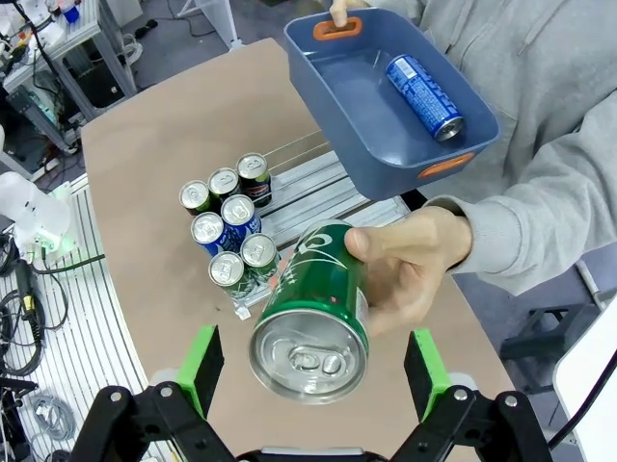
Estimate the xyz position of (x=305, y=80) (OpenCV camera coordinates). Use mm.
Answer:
(-3, -214, 432)

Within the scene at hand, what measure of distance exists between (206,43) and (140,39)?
0.637m

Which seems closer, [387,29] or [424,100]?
[424,100]

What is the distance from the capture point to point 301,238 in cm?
64.6

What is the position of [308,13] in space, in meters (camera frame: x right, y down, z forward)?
(0.005, -1.667, 2.177)

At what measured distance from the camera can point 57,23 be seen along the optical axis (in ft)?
3.608

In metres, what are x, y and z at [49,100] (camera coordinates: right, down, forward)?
(-1.572, -0.852, 1.570)

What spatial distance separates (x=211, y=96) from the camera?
0.785 metres

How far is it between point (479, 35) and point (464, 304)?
0.467m

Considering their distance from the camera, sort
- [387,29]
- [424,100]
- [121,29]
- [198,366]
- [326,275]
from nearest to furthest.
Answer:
1. [198,366]
2. [326,275]
3. [424,100]
4. [387,29]
5. [121,29]

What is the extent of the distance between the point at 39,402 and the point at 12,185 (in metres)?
0.556

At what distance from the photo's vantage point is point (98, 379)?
0.684 metres

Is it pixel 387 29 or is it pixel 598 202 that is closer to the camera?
pixel 598 202

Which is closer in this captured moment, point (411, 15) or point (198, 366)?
point (198, 366)

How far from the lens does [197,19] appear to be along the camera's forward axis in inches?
87.16

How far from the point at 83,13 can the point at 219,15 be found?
853mm

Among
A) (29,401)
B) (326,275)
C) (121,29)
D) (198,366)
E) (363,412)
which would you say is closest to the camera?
(198,366)

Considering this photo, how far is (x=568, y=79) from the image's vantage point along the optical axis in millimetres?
323

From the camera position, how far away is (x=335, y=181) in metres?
0.685

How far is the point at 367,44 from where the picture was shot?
0.495 meters

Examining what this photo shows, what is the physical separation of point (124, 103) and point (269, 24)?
180.9 cm

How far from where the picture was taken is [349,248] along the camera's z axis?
0.701 feet

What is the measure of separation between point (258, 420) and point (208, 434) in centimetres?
53.5
